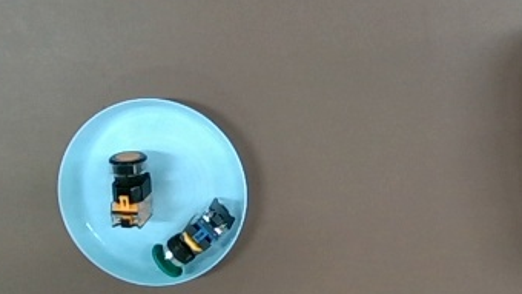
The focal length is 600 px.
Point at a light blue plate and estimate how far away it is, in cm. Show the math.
Location: (194, 163)
Endpoints: (59, 192), (246, 192)
Apparent size = 246 − 59 = 187 px
Physical size ≈ 18.5 cm
Depth = focal length × physical size / apparent size = 600 × 18.5 / 187 = 59.4 cm
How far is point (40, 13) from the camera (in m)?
0.576
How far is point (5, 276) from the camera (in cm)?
60.9
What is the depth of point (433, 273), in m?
0.592
